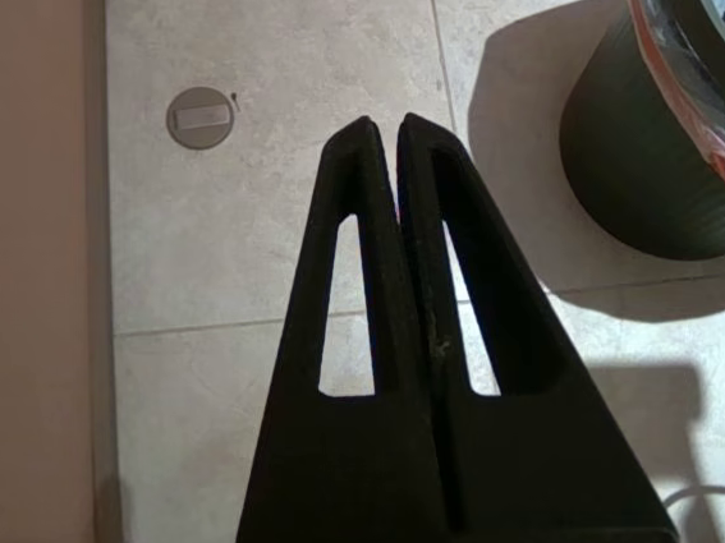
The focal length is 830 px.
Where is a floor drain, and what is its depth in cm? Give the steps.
Location: (197, 111)
Edges: (168, 118), (233, 118)
Apparent span = 233 - 168 = 65 px
True span ≈ 5.7 cm
Distance from the camera = focal length * true span / apparent span = 830 * 5.7 / 65 = 72.8 cm
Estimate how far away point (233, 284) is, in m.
0.676
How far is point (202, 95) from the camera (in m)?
0.739
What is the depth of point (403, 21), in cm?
77.8
